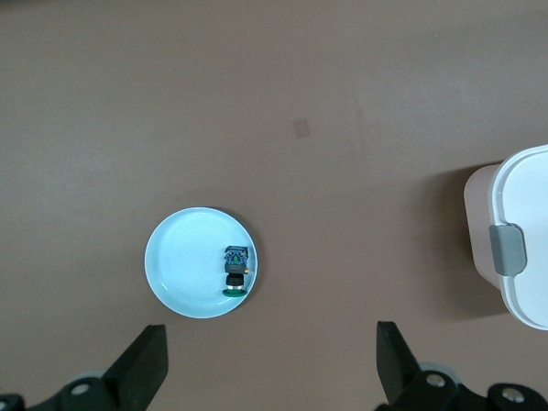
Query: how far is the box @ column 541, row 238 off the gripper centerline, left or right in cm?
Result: 31.8 cm right
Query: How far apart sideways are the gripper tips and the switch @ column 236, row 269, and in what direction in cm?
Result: 8.5 cm left
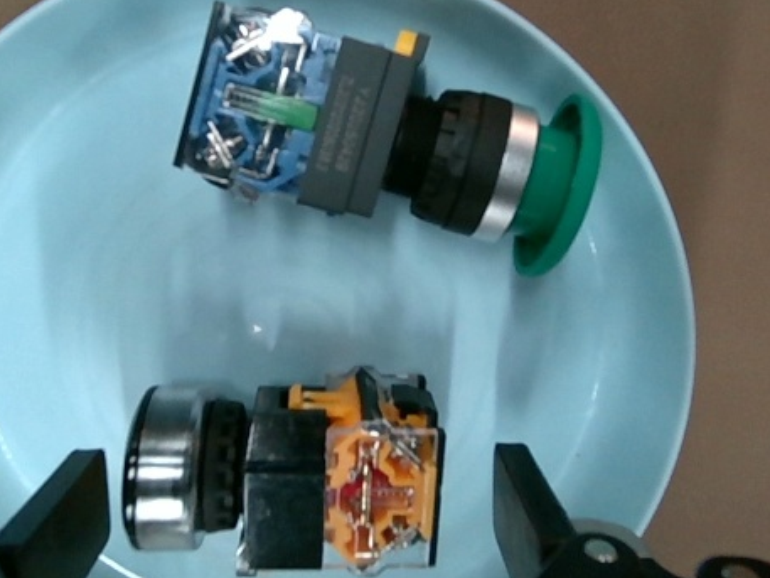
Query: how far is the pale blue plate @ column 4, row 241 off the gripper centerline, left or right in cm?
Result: 7.2 cm left
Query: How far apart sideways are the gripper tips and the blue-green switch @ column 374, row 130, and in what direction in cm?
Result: 1.6 cm right
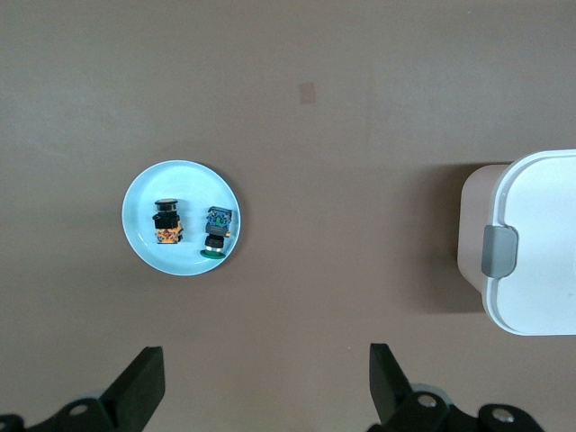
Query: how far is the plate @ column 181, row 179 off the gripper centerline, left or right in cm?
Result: 16.3 cm left
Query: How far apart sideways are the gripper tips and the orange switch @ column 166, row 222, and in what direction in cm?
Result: 18.1 cm left
